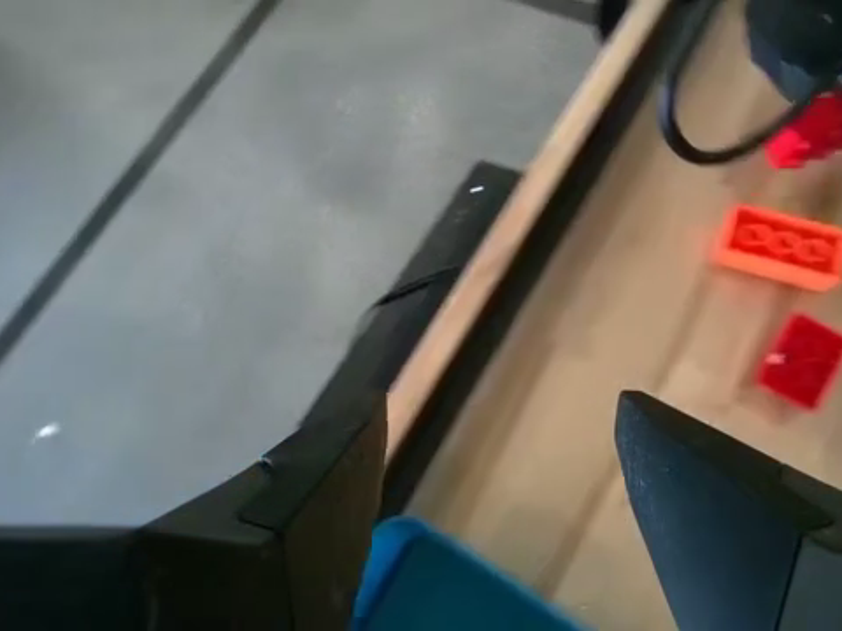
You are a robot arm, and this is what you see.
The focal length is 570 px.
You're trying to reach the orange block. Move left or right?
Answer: right
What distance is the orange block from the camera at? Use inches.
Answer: 12.8
